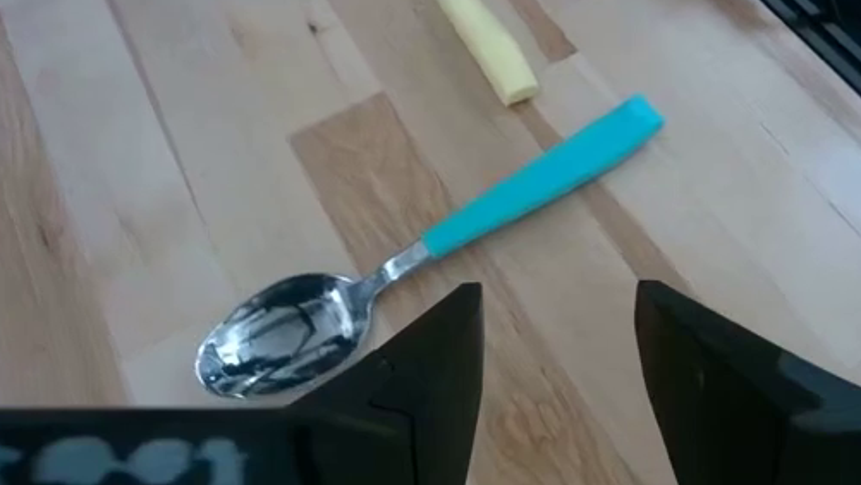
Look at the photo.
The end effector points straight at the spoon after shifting 0.086 meters left and 0.049 meters down.
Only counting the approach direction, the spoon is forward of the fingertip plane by 0.062 meters.
